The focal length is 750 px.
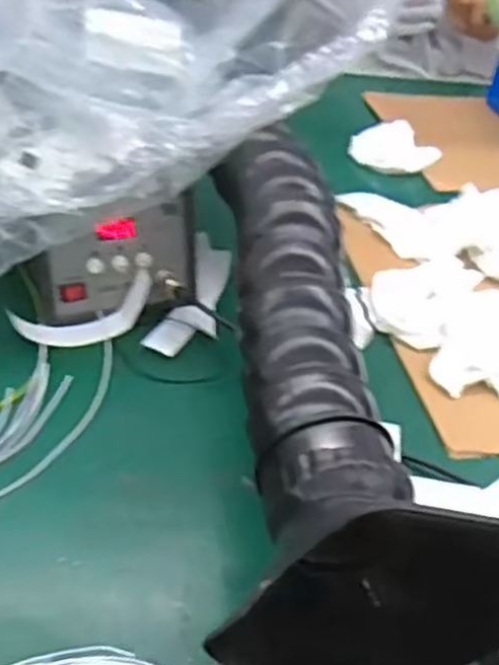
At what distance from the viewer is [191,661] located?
1.244ft

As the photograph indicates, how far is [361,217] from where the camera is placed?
768 mm

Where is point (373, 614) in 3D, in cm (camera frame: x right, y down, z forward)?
(6.4, 14.5, 37.0)

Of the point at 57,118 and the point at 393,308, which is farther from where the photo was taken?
the point at 393,308

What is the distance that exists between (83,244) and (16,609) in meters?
0.290

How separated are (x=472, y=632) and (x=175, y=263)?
373 mm

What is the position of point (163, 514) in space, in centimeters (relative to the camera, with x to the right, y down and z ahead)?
(-5.4, 11.6, 46.6)

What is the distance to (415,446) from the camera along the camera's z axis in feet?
1.744

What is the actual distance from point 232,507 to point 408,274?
30.0cm

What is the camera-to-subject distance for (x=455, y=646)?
14.31 inches

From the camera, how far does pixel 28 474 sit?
1.559 ft

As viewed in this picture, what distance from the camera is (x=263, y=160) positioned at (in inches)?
22.62

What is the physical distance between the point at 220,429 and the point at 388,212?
0.342 m

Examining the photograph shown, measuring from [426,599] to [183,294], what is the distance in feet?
1.061

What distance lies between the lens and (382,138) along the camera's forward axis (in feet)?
2.966

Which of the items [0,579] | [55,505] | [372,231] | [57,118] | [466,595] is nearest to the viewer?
[466,595]

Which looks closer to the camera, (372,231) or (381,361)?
(381,361)

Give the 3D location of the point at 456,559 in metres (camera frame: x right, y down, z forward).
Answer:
(0.106, 0.115, 0.368)

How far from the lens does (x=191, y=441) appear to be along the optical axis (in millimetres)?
516

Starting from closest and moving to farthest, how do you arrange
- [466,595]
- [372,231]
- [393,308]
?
[466,595], [393,308], [372,231]

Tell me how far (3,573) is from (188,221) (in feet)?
1.031

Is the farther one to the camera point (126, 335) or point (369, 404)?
point (126, 335)

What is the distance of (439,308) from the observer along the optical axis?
64.1 centimetres
